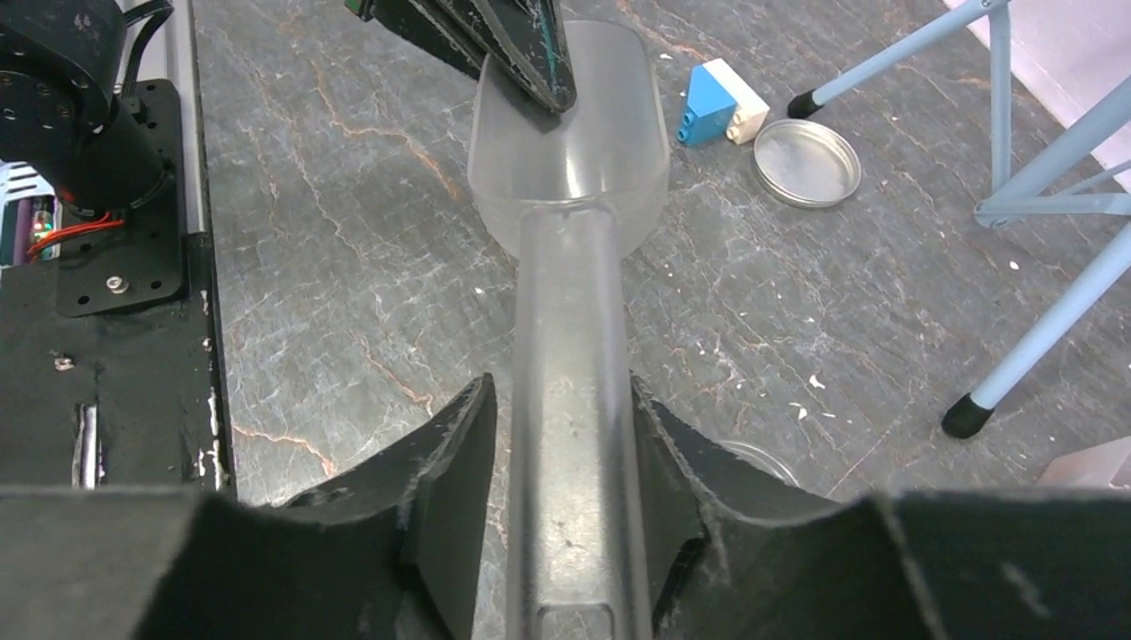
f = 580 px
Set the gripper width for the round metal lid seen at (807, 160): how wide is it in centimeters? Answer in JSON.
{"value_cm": 8.5}
